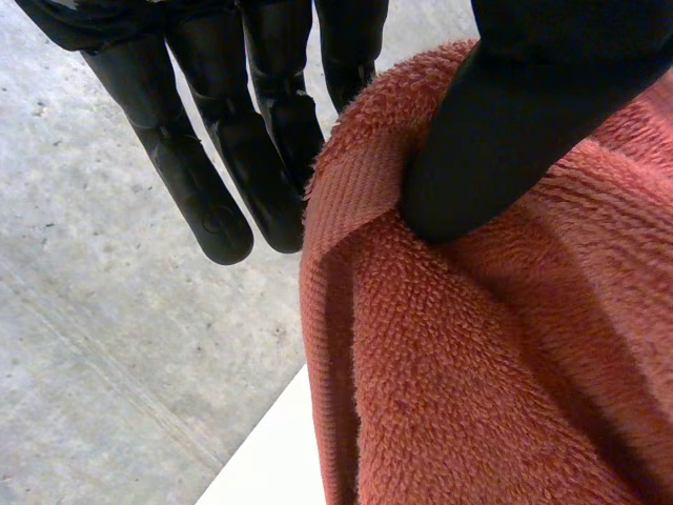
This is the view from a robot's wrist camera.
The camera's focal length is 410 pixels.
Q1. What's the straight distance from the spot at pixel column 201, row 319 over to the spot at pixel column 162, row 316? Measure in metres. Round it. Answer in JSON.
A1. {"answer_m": 0.06}

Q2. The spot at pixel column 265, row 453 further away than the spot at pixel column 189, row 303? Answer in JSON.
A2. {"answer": false}

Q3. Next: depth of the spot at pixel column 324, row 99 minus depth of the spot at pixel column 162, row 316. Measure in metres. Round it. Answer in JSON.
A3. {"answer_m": 0.26}

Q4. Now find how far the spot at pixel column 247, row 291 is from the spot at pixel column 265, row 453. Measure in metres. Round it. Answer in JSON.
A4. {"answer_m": 0.26}

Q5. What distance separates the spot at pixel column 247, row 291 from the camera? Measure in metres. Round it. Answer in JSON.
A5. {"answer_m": 0.70}

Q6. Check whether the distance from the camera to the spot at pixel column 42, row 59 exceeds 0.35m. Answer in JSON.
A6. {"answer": true}

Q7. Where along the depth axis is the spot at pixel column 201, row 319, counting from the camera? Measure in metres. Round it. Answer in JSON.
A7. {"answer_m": 0.65}

